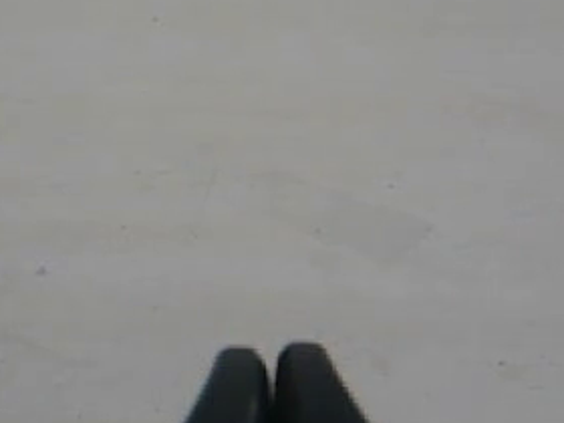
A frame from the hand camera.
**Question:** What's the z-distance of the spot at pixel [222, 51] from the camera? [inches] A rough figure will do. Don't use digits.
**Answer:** twenty inches

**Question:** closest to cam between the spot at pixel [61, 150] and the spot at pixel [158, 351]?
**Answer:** the spot at pixel [158, 351]

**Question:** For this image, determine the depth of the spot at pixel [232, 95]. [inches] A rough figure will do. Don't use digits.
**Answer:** nineteen inches

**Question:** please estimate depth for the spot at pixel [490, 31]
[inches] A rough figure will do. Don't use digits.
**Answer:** twenty inches

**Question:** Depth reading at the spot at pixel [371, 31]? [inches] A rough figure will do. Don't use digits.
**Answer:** twenty-one inches

